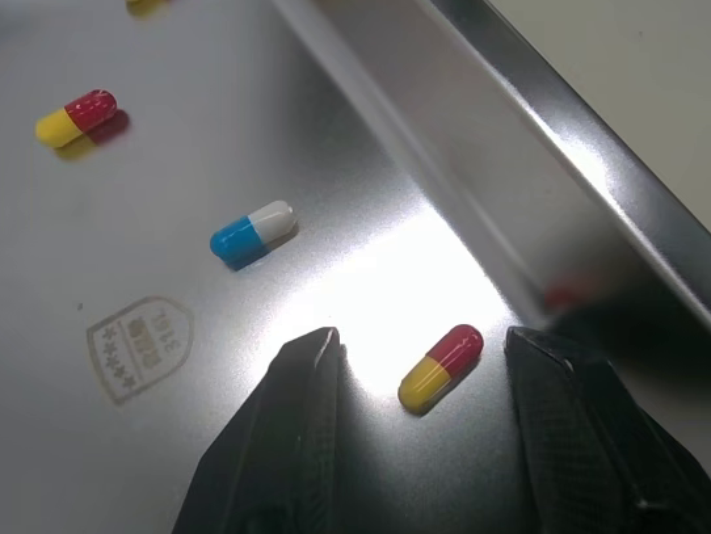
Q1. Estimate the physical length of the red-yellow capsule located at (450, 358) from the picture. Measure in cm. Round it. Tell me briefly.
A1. Best guess, 2 cm.

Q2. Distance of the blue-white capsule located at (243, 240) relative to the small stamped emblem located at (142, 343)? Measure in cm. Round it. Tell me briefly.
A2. Around 3 cm.

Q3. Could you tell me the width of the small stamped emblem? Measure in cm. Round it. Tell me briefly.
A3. 2 cm wide.

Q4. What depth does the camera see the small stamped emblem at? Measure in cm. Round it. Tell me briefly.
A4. Depth: 11 cm.

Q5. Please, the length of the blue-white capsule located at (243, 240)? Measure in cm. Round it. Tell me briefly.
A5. About 2 cm.

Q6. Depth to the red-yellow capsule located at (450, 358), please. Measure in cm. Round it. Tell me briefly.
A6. I'd estimate 10 cm.

